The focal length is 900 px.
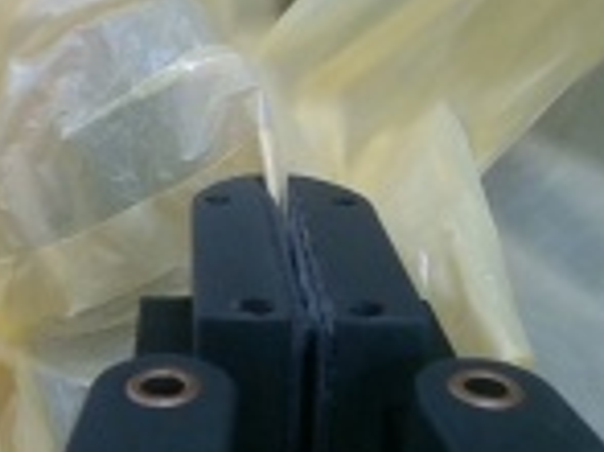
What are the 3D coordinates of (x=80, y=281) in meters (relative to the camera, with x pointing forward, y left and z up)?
(0.156, 0.040, -0.010)

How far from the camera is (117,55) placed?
0.153m

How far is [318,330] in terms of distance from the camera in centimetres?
9.0

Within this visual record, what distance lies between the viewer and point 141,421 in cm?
7.3

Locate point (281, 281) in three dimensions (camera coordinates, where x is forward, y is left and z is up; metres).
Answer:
(0.096, 0.002, -0.006)

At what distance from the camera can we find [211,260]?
99mm

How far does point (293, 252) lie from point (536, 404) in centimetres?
3.8

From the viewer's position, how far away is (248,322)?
0.088m

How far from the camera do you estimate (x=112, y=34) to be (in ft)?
0.509

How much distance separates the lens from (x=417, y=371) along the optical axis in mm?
90

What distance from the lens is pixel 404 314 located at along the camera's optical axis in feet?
0.295

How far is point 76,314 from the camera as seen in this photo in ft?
0.517

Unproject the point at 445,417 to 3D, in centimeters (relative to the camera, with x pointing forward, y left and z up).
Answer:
(7.6, -1.2, -1.6)

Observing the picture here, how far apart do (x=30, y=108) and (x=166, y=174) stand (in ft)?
0.089

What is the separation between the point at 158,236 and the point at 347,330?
0.071 meters
